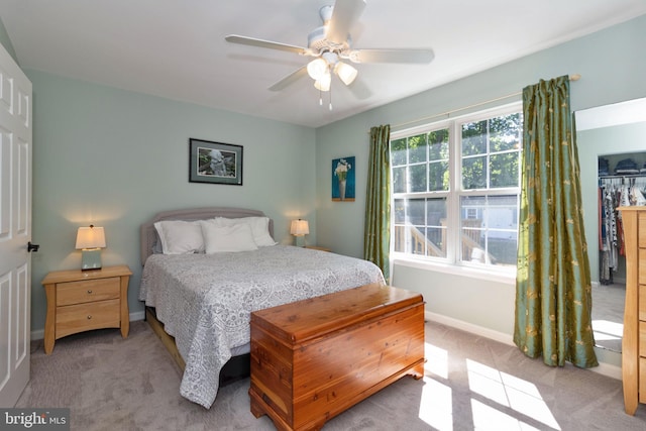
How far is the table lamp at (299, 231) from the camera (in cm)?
447.3
